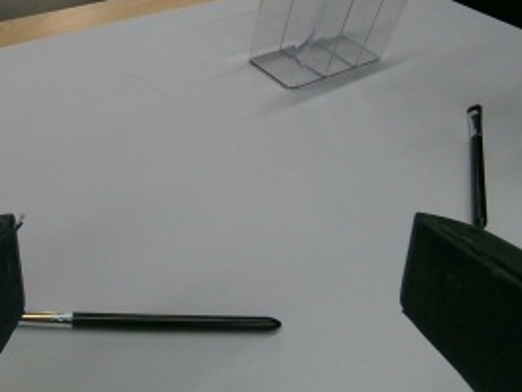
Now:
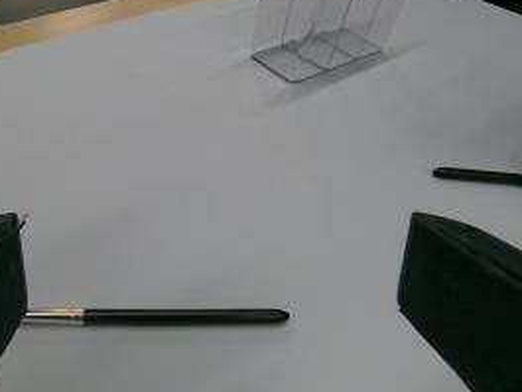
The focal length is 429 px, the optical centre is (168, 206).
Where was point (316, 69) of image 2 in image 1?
[314, 76]
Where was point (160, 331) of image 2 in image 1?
[150, 337]
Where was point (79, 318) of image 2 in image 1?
[68, 321]
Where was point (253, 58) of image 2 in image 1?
[251, 62]
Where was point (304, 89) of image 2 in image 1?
[301, 95]
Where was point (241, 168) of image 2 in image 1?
[236, 173]
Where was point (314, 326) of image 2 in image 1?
[305, 334]
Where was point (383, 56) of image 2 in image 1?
[381, 64]
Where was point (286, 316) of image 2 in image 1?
[277, 324]
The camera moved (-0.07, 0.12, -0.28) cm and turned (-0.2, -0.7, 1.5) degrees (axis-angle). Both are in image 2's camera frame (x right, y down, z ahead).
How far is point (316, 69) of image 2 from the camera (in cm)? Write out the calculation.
In image 1: (314, 76)
Lens distortion: small
Corrected for the turn = (314, 76) rotated by (0.2, 0.7, -1.5) degrees = (317, 70)
Parallax in x = 317 − 316 = 1 px, too small to triangulate
Depth ≈ 37.2 cm
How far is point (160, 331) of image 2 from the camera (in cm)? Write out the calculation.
In image 1: (150, 337)
Lens distortion: small
Corrected for the turn = (150, 337) rotated by (0.2, 0.7, -1.5) degrees = (159, 336)
Parallax in y = 336 − 331 = 5 px, too small to triangulate
Depth ≈ 21.2 cm
